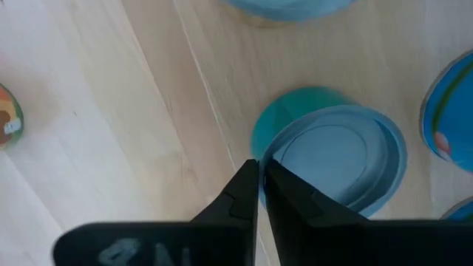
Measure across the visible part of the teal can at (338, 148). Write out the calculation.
Physical size ≈ 7.4 cm
Edge pixels: (260, 116), (402, 175)
Size in the image = √((402 − 260)² + (175 − 116)²) = 154 px
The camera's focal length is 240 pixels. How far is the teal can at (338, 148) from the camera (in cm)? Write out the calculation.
Depth = focal length × physical size ÷ size in the image = 240 × 7.4 ÷ 154 = 11.5 cm
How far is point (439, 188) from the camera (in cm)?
14.6
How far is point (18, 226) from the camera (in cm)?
22.1
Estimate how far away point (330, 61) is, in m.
0.122
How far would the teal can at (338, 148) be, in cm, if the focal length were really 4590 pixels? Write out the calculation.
Depth = focal length × physical size ÷ size in the image = 4590 × 7.4 ÷ 154 = 220.6 cm
